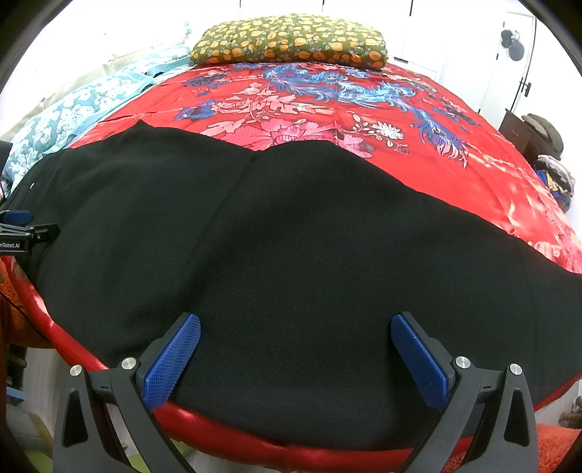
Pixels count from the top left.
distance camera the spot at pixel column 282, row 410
Roughly 7.5 cm.
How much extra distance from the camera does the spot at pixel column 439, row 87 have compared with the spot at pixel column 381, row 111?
Roughly 41.1 cm.
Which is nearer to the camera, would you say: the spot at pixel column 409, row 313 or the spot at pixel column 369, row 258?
The spot at pixel column 409, row 313.
